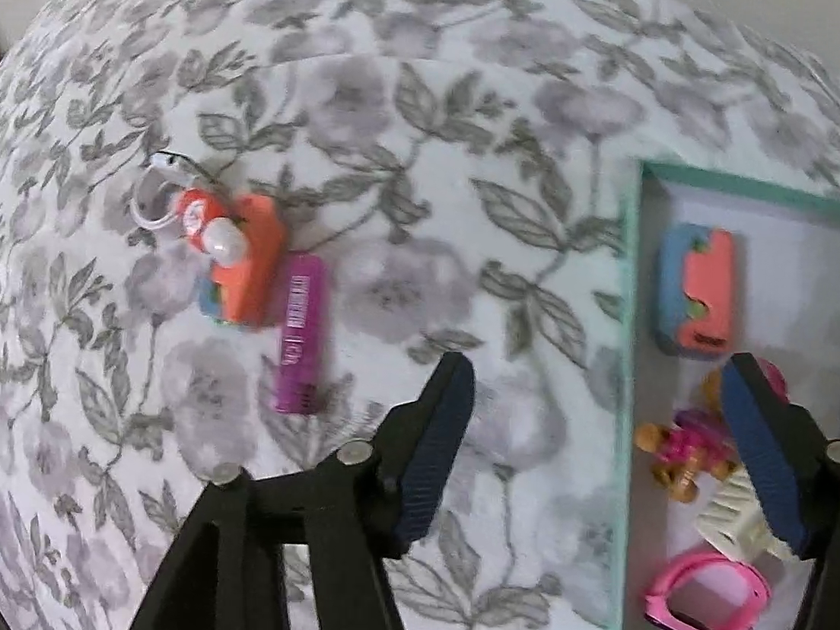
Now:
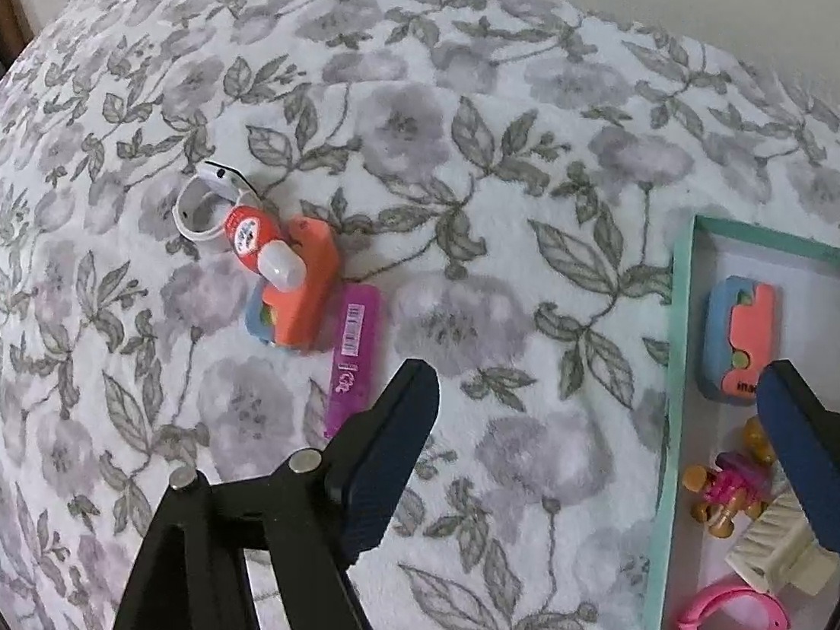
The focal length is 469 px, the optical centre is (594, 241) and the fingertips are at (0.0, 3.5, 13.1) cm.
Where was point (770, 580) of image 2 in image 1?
[742, 548]
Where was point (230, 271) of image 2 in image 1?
[185, 255]
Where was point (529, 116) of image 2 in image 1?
[472, 76]
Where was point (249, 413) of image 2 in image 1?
[208, 394]
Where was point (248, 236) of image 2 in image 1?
[195, 217]
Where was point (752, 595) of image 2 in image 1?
[725, 564]
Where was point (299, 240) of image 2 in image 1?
[245, 217]
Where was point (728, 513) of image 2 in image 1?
[690, 476]
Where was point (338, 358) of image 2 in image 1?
[284, 331]
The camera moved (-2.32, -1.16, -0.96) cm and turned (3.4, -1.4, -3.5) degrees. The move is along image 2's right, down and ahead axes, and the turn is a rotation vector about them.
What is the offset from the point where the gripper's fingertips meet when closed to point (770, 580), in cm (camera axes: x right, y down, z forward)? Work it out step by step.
In image 1: (742, 548)
Lens distortion: too large to triangulate
Depth: about 16.9 cm
Right of the camera: about 8.4 cm
Down from the camera: about 16.2 cm
Offset = (right, down, depth) - fingertips = (8.4, 16.2, 16.9) - (0.0, 3.5, 13.1) = (8.4, 12.7, 3.8) cm
Would closing now pinch that exact spot? no
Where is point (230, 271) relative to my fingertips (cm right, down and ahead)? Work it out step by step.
In image 1: (185, 255)
Lens distortion: too large to triangulate
Depth: about 21.0 cm
Right of the camera: about -21.0 cm
Down from the camera: about 1.7 cm
Offset = (right, down, depth) - fingertips = (-21.0, 1.7, 21.0) - (0.0, 3.5, 13.1) = (-21.0, -1.8, 7.9) cm
Would closing now pinch that exact spot? no
